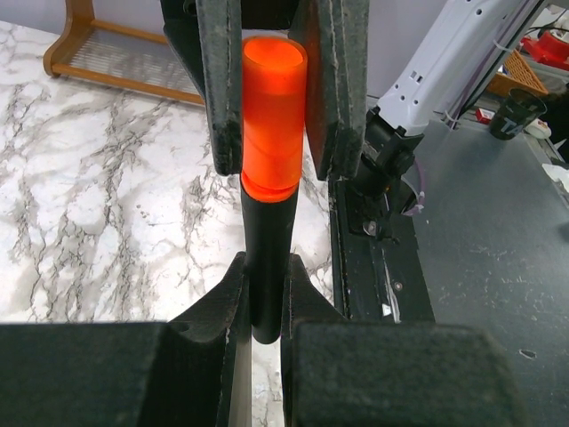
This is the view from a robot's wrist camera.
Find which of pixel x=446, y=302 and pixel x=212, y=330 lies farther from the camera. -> pixel x=446, y=302
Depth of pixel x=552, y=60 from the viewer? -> 1176 mm
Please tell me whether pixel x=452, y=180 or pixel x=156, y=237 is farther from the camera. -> pixel x=452, y=180
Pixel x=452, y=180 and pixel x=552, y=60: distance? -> 896 mm
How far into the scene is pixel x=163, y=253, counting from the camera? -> 437 mm
